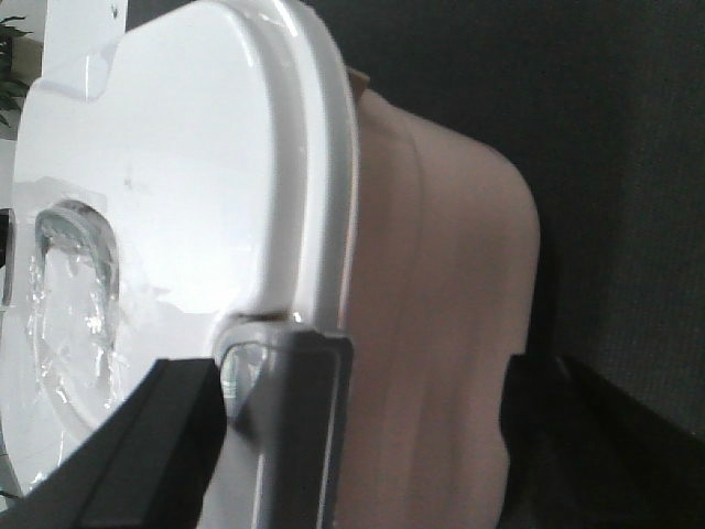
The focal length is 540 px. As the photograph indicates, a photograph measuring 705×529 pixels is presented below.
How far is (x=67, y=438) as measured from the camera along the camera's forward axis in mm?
175

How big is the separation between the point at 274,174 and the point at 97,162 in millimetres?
81

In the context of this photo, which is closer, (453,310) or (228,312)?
(228,312)

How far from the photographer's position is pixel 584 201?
0.211 m

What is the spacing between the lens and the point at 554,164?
8.74 inches

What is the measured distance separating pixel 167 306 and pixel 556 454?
0.090 m

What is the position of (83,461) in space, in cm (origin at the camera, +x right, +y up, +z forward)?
(-3.6, -2.9, 7.4)

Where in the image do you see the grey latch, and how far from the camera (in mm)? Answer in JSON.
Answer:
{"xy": [292, 430], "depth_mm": 97}

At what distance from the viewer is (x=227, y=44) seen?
11.6 centimetres

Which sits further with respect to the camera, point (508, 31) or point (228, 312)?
point (508, 31)

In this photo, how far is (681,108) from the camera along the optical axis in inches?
7.47

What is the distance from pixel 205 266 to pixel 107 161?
0.059m

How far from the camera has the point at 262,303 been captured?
0.106 metres

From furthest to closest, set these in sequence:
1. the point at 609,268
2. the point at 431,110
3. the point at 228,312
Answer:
the point at 431,110
the point at 609,268
the point at 228,312

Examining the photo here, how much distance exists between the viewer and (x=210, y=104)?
4.74 inches

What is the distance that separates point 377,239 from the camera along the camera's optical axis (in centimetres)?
12.9

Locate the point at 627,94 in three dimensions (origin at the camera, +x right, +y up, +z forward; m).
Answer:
(0.102, 0.056, 0.203)

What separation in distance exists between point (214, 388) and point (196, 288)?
31mm
